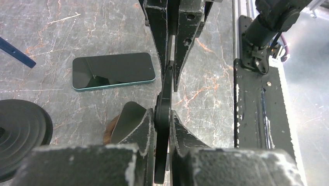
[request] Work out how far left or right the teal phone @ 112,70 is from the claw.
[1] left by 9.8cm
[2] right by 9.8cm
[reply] [1] left by 9.8cm
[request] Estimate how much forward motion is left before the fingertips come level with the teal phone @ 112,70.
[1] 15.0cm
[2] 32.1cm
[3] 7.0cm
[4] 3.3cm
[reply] [1] 15.0cm
